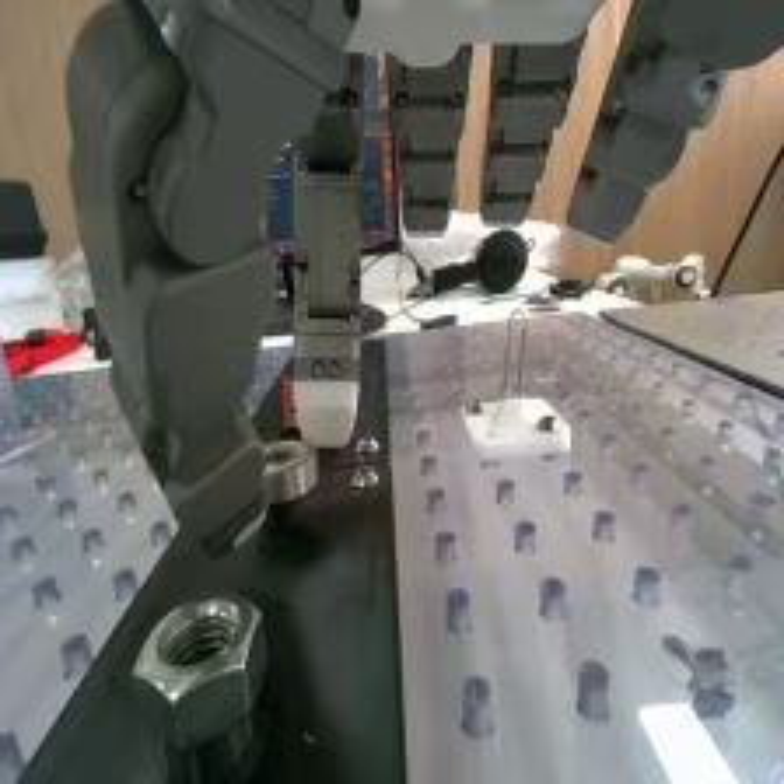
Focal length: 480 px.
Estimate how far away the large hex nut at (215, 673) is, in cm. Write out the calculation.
Physical size ≈ 2.0 cm
Endpoints: (174, 610), (243, 715)
Size in pixels = sqrt((243 - 174)^2 + (715 - 610)^2) = 126 px
Depth = focal length * physical size / size in pixels = 480 * 2.0 / 126 = 7.6 cm
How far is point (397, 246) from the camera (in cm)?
99.1
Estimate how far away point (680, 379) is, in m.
0.25
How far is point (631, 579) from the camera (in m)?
0.12
